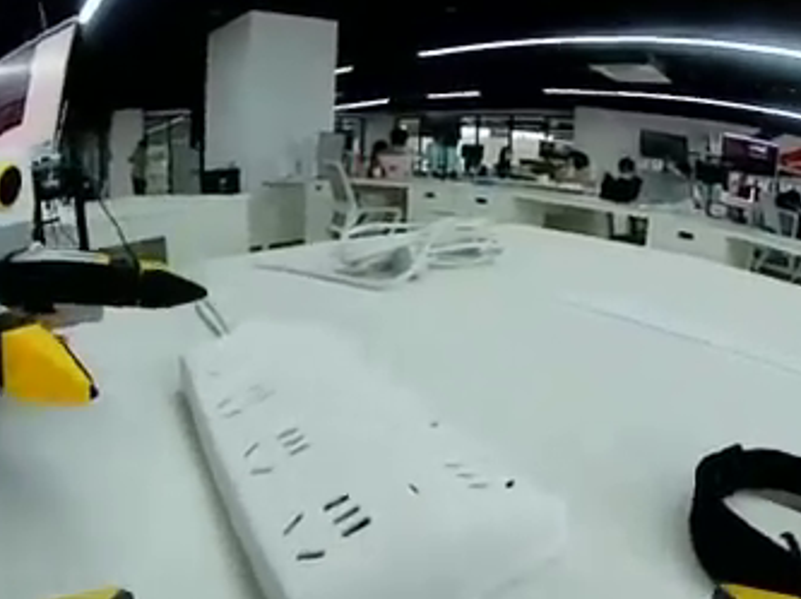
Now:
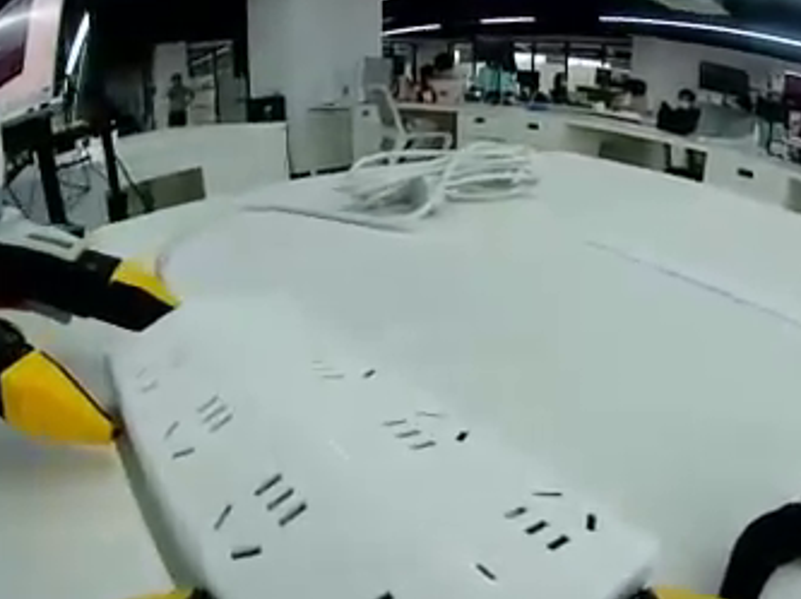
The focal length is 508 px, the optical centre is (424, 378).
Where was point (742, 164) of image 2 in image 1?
[682, 227]
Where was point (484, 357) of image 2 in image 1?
[489, 381]
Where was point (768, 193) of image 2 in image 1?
[709, 253]
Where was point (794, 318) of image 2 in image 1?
[730, 348]
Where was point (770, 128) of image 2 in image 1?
[710, 190]
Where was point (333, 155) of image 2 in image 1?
[285, 229]
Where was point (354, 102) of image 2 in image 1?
[307, 177]
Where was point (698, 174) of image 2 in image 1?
[641, 239]
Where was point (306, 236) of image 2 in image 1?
[309, 295]
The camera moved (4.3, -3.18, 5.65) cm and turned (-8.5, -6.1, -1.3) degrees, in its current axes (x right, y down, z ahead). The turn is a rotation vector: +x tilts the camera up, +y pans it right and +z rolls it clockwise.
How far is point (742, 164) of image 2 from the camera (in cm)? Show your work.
Same point in image 1: (682, 227)
Lens distortion: too large to triangulate
Depth by eye ≈ 182.5 cm
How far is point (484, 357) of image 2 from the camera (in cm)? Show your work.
Same point in image 1: (489, 381)
Lens distortion: small
With the camera's turn undone = (489, 381) rotated by (8.5, 6.1, 1.3) degrees = (547, 307)
Parallax in x = 547 - 484 = 63 px
Pixels from centre = 547 - 424 = 123 px
Depth = (focal length * move right - pixels from centre * move ahead) / parallax = (508 * 4.3 - 123 * 5.65) / 63 = (2184.4 - 694.95) / 63 = 1489.45 / 63 = 23.6 cm
